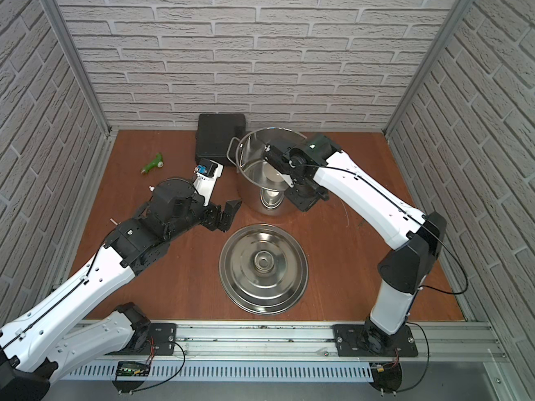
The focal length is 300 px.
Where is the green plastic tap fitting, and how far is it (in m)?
(157, 161), 1.097 m
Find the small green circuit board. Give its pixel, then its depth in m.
(122, 368), 0.736 m
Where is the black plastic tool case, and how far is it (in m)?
(215, 131), 1.160 m
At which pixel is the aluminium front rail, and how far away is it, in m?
(251, 342), 0.790 m
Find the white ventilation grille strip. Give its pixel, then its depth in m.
(91, 371), 0.715 m
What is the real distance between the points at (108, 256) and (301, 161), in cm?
36.5
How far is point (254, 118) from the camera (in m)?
1.23
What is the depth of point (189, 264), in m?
0.88
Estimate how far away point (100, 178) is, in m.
1.08
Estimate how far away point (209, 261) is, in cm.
88.8
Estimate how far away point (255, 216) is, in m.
0.98
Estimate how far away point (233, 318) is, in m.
0.79
